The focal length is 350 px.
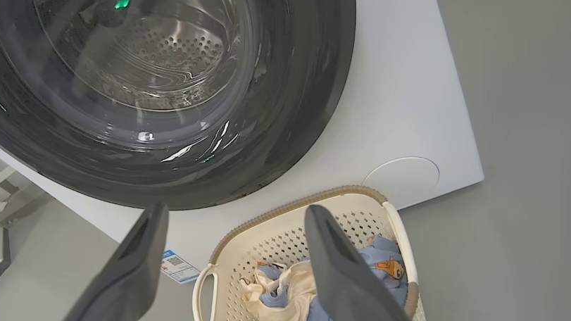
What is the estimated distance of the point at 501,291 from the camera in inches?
18.11

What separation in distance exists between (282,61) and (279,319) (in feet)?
1.116

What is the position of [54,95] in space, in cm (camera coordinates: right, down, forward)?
(-29.4, -8.4, 40.5)

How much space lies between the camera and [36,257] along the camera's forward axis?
1176 mm

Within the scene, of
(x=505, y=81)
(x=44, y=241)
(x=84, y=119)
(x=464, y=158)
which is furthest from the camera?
(x=44, y=241)

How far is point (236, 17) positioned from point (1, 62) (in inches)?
11.11

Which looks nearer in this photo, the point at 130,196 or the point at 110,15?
the point at 110,15

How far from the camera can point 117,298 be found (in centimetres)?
6.9

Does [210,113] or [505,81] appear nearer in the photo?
[210,113]

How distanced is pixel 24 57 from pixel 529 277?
656mm

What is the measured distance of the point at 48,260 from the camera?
1119 mm

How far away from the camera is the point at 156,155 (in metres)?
0.454

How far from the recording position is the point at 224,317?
50.4cm

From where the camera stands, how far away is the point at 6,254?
4.308 ft

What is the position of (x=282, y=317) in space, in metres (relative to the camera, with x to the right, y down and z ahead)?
(-0.004, 0.214, 0.481)

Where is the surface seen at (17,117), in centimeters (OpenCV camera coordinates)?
(-33.9, -5.4, 39.4)

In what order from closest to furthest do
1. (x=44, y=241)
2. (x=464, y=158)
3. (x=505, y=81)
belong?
(x=464, y=158)
(x=505, y=81)
(x=44, y=241)

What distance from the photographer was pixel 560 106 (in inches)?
23.32

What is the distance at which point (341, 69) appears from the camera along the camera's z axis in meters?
0.353

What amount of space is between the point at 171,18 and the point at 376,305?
0.394 m

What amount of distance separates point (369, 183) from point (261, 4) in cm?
30.6

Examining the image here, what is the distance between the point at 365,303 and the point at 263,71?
0.325 meters

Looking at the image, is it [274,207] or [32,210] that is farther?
[32,210]
